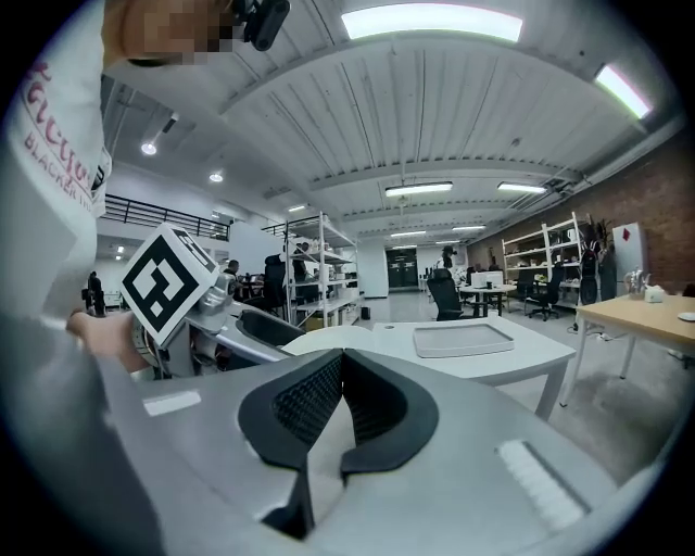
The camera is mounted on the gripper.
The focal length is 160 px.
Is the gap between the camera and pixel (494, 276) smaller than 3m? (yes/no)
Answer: yes
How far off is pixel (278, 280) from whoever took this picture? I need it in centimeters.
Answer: 219.3cm
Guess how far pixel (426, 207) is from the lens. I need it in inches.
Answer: 146.4in
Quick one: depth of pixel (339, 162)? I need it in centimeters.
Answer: 217.1cm
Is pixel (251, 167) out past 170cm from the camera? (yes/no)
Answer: yes
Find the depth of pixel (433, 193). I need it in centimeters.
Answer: 315.4cm
